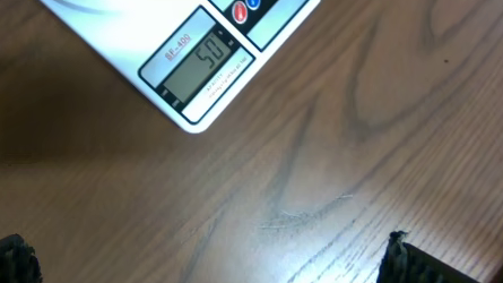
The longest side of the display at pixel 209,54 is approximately 0.05 m.
